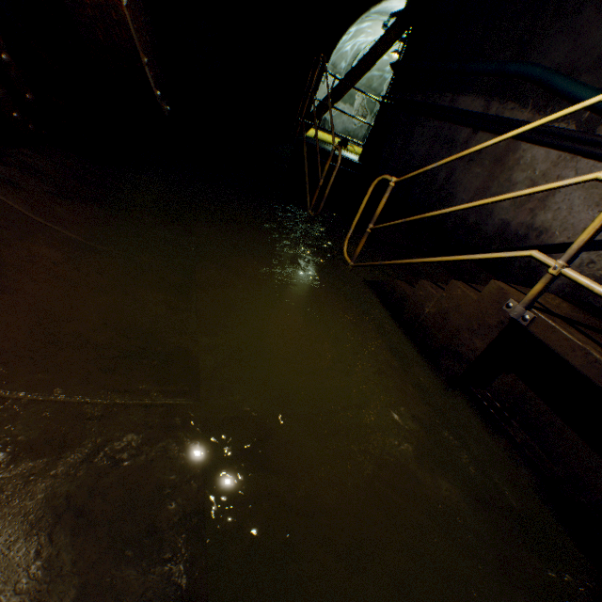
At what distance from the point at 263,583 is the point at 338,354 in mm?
1492

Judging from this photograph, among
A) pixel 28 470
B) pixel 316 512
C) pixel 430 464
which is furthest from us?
pixel 430 464

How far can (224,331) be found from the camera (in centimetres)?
215

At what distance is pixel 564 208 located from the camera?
113 inches

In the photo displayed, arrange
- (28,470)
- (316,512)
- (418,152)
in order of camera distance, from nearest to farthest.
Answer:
1. (28,470)
2. (316,512)
3. (418,152)

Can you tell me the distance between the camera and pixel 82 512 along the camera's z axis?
3.25 feet

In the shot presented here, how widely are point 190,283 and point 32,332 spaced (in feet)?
3.29

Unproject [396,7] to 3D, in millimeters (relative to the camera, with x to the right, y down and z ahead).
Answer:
(2832, -8692, 8930)

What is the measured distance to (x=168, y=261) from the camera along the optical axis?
2.36 metres

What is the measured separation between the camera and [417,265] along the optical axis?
3.89m

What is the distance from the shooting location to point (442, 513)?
1613mm

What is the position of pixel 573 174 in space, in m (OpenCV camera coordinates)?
(2.56, -1.19, 2.83)

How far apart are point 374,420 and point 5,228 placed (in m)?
2.45

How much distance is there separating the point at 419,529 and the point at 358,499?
0.33m

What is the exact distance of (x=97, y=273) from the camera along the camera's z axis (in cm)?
189

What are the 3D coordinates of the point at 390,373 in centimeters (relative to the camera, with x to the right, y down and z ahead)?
(73, 59, 244)

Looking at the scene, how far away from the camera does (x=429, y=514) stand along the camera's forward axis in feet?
5.18

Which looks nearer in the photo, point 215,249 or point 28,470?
point 28,470

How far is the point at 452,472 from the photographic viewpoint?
6.09ft

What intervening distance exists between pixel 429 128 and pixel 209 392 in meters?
4.84

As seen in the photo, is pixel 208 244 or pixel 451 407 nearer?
pixel 451 407

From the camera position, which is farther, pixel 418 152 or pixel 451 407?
pixel 418 152

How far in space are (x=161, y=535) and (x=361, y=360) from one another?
1747mm
